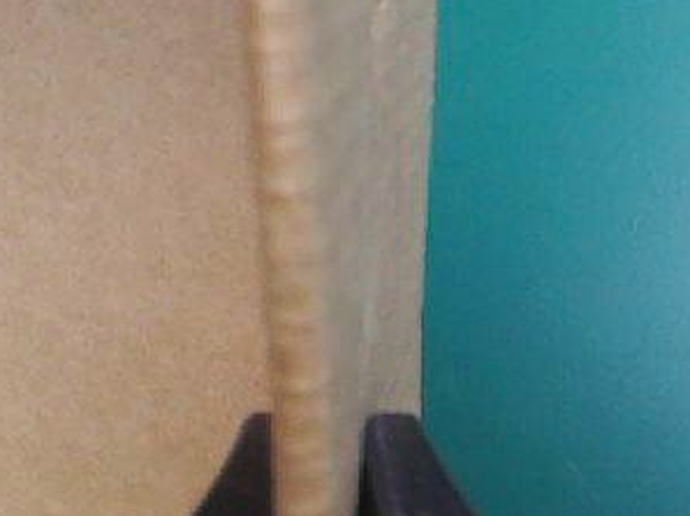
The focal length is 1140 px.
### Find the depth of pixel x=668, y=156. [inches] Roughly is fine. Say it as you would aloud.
sixteen inches

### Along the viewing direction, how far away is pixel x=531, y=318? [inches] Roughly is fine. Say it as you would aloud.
sixteen inches

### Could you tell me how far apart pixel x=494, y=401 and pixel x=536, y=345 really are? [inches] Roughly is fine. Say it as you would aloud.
one inch

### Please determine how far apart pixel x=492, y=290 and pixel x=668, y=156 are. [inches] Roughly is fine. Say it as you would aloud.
three inches

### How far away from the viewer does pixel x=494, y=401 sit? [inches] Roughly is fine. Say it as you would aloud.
sixteen inches

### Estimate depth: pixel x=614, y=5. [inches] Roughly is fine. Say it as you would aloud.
seventeen inches

